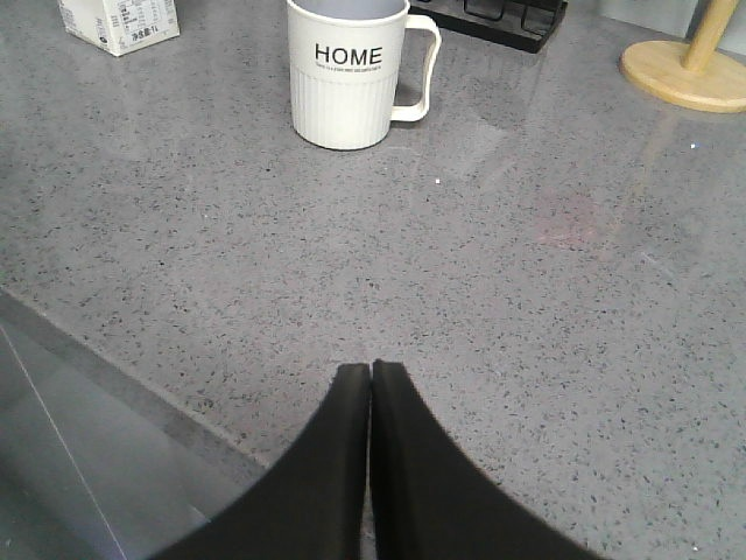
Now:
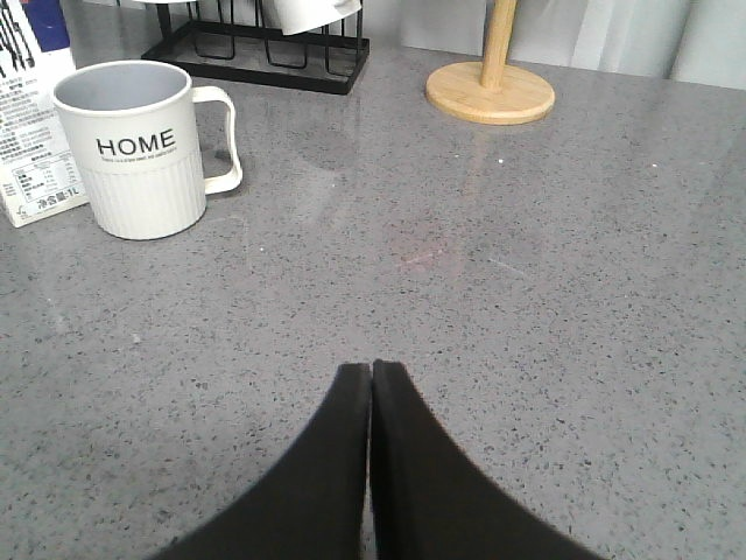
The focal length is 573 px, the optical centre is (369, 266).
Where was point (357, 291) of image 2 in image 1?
[525, 238]
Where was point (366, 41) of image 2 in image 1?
[565, 5]
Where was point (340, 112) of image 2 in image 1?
[527, 69]
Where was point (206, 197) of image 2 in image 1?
[391, 123]
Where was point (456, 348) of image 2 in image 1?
[621, 312]
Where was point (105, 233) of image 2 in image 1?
[300, 139]
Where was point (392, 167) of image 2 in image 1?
[574, 130]
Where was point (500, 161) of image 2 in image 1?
[692, 146]
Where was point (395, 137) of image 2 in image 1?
[581, 102]
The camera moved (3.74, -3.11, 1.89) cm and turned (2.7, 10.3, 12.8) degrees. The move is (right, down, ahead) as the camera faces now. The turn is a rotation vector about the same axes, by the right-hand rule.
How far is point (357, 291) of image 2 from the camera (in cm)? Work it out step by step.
Match in image 1: (525, 238)
Lens distortion: small
Without the rotation = (525, 238) rotated by (-2.7, -10.3, -12.8) degrees = (412, 244)
Parallax in x = 412 - 357 = 55 px
Pixels from centre = 412 - 369 = 43 px
Depth = (focal length × move right - pixels from centre × move ahead) / parallax = (573 × 3.74 - 43 × 1.89) / 55 = (2143.02 - 81.27) / 55 = 2061.75 / 55 = 37.5 cm
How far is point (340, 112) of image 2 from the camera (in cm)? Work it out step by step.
Match in image 1: (527, 69)
Lens distortion: small
Without the rotation = (527, 69) rotated by (-2.7, -10.3, -12.8) degrees = (377, 86)
Parallax in x = 377 - 340 = 37 px
Pixels from centre = 377 - 369 = 8 px
Depth = (focal length × move right - pixels from centre × move ahead) / parallax = (573 × 3.74 - 8 × 1.89) / 37 = (2143.02 - 15.12) / 37 = 2127.9 / 37 = 57.5 cm
